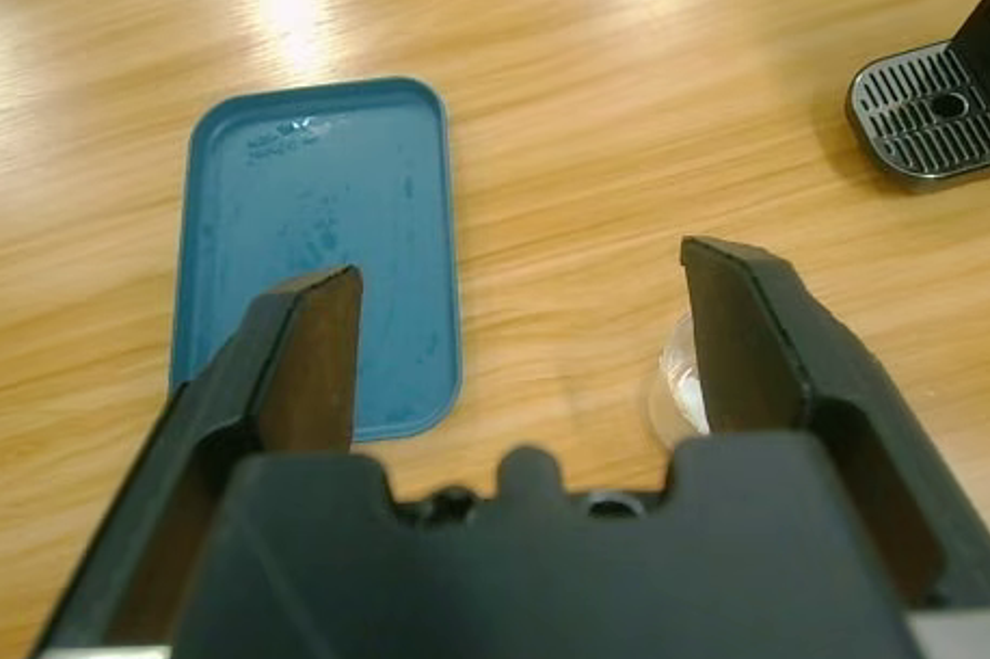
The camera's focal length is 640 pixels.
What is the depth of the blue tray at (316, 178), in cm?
40.0
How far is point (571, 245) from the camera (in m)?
0.389
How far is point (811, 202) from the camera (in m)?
0.384
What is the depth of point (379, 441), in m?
0.361
